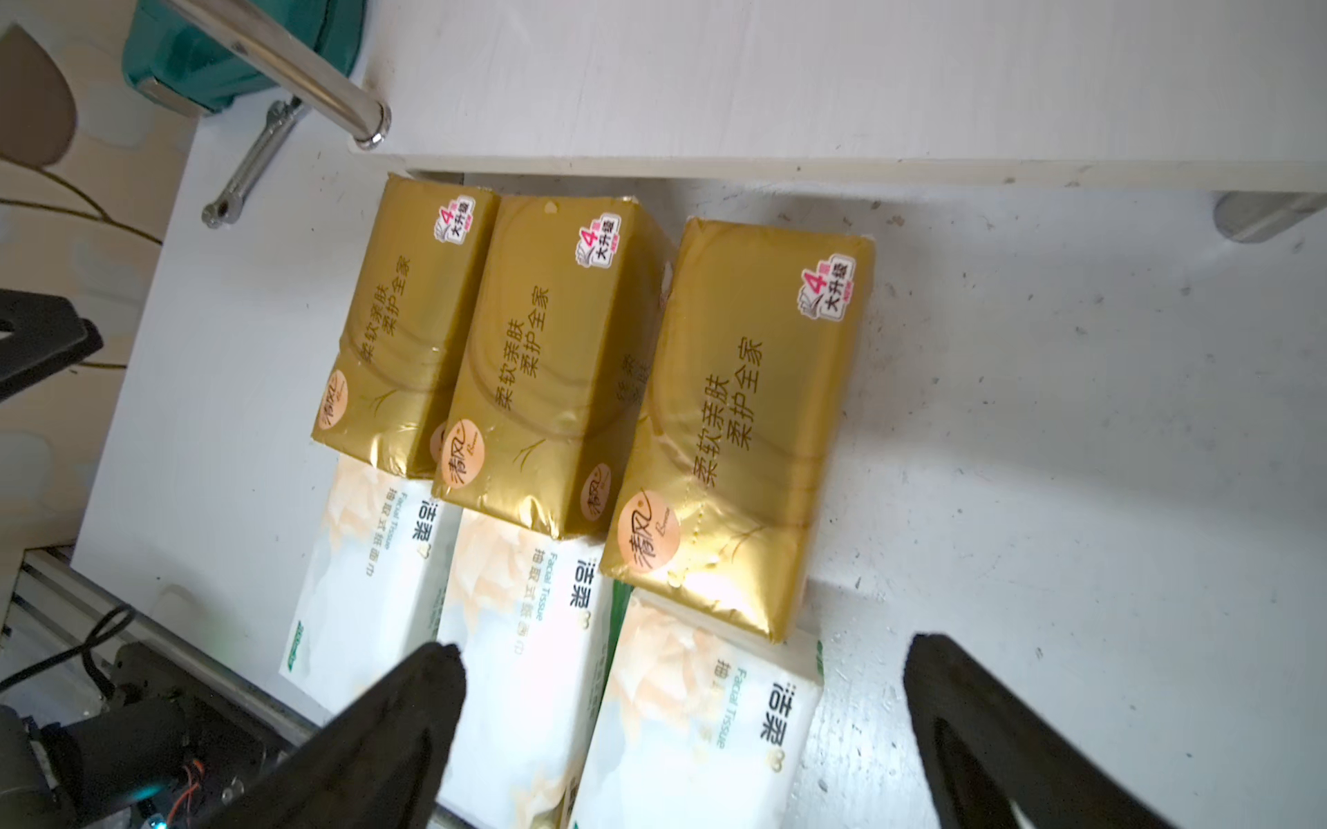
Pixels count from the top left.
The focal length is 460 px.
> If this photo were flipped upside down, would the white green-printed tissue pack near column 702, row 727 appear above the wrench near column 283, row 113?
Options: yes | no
yes
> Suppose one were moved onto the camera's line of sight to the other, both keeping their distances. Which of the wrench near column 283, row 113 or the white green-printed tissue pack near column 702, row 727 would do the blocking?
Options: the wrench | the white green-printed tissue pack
the white green-printed tissue pack
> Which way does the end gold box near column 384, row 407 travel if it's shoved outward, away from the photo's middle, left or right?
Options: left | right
left
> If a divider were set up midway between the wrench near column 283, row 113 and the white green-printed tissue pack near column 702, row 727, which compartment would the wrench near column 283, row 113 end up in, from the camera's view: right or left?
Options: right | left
left
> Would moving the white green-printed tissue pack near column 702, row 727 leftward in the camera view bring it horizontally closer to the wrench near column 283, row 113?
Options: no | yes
yes
